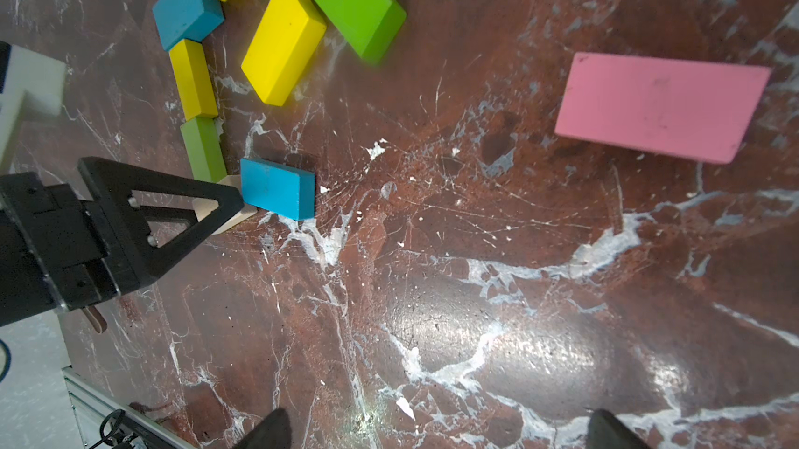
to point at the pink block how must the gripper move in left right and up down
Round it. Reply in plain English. Move 3 in to the right and 3 in up to align with the pink block.
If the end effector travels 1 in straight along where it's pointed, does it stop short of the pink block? Yes
